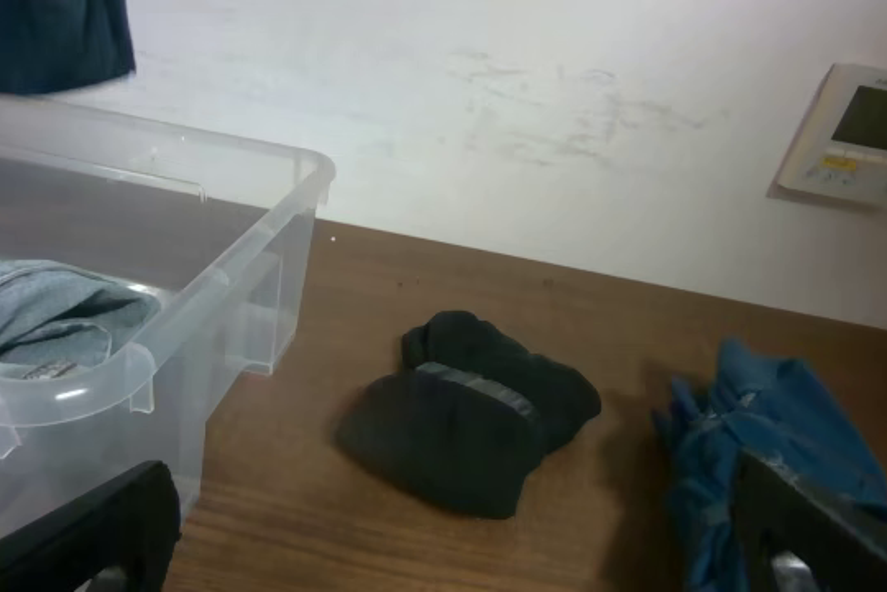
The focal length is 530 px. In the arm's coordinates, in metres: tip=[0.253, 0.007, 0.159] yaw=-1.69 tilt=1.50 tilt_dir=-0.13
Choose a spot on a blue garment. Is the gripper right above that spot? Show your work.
Blue garment: pixel (25, 319)
Going straight down, the gripper lands: below the image
Offset right in the image: about -0.236 m
Offset up in the image: about 0.214 m
Image right, in the arm's axes = (cos(yaw), sin(yaw)) = (cos(-1.69), sin(-1.69)) = (-0.119, -0.993)
Image up, in the arm's axes = (-sin(yaw), cos(yaw)) = (0.993, -0.119)
Move = offset right * image right + offset up * image up = -0.236 * (-0.119, -0.993) + 0.214 * (0.993, -0.119) = (0.241, 0.209) m
New position = tip + move = (0.253, 0.007) + (0.241, 0.209) = (0.494, 0.216) m
Length of the move = sqrt(0.241^2 + 0.209^2) = 0.319 m
Lined up (within 0.02 m)? 0.319 >= 0.02, so no
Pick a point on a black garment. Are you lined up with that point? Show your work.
Black garment: pixel (459, 342)
Going straight down, the gripper lands: below the image
Offset right in the image: about 0.042 m
Offset up in the image: about 0.254 m
Image right, in the arm's axes = (cos(yaw), sin(yaw)) = (cos(-1.69), sin(-1.69)) = (-0.119, -0.993)
Image up, in the arm's axes = (-sin(yaw), cos(yaw)) = (0.993, -0.119)
Move = offset right * image right + offset up * image up = 0.042 * (-0.119, -0.993) + 0.254 * (0.993, -0.119) = (0.247, -0.072) m
New position = tip + move = (0.253, 0.007) + (0.247, -0.072) = (0.500, -0.065) m
Length of the move = sqrt(0.247^2 + (-0.072)^2) = 0.257 m
Lined up (within 0.02 m)? 0.257 >= 0.02, so no
